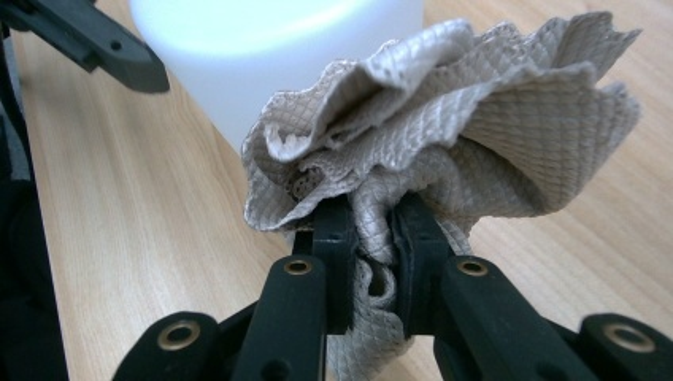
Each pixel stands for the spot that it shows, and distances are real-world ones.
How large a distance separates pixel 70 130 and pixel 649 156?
0.358 m

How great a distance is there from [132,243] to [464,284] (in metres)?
0.198

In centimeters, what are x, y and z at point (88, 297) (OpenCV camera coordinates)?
(-13.8, 6.0, 19.1)

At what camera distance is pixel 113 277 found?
193 mm

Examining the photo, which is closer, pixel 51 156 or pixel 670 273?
pixel 670 273

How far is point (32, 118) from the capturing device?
0.264 m

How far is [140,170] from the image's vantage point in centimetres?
22.3

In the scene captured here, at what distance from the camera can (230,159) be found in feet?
0.695

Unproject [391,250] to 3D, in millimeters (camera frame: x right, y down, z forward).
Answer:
(13, 14, 83)

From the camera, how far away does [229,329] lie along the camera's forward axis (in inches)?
2.47

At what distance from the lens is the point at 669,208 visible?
15.5 cm

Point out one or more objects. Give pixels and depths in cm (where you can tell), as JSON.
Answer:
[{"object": "crumpled beige textured cloth", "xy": [461, 119], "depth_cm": 7.2}, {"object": "cylinder", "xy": [262, 48]}]

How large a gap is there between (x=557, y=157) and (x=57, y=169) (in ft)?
0.953

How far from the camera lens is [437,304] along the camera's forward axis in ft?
0.236

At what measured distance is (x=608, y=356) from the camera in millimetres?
50

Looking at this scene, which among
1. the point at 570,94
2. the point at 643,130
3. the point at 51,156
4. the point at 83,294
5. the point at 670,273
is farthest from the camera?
the point at 51,156

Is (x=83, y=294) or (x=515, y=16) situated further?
(x=515, y=16)

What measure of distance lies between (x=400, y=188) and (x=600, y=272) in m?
0.124
